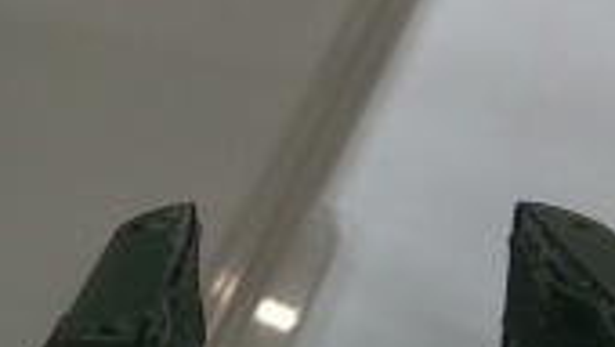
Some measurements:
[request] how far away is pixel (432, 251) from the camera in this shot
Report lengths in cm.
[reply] 13 cm
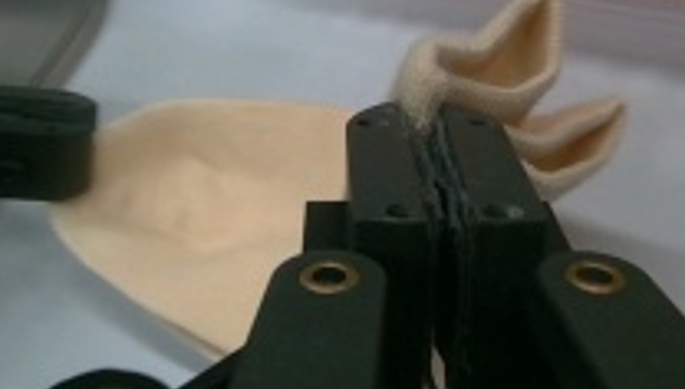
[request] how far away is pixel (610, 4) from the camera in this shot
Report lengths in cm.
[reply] 22 cm
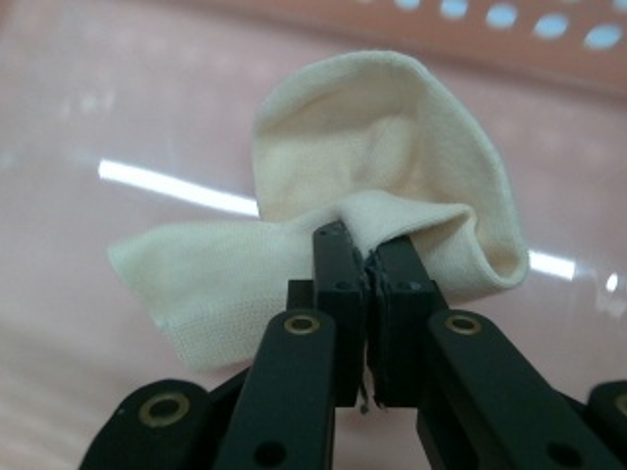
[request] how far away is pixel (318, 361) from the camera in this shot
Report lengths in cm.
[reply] 6 cm
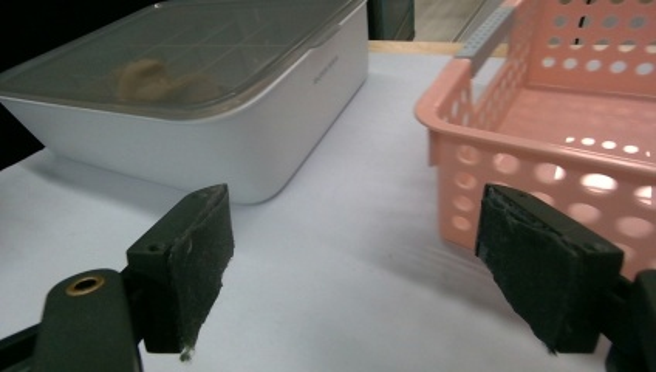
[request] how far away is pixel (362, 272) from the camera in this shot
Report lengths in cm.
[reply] 19 cm
